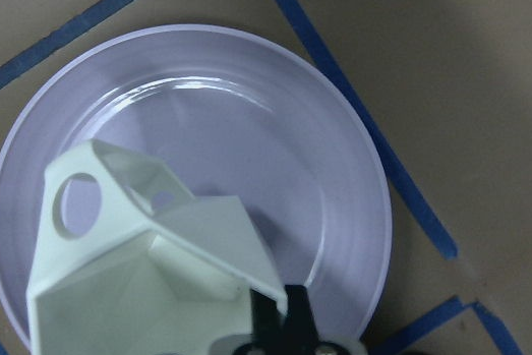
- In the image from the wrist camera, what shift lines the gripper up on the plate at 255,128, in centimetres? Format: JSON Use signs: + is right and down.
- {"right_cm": -0.8, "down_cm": -5.4}
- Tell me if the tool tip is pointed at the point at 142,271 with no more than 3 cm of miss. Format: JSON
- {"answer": false}
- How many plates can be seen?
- There is one plate.
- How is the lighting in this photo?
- Dim, with soft shadows
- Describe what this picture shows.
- A white angular plastic object with round holes is above a pale purple plate on a brownish surface marked with blue tape, with dark gripper parts at the bottom edge.
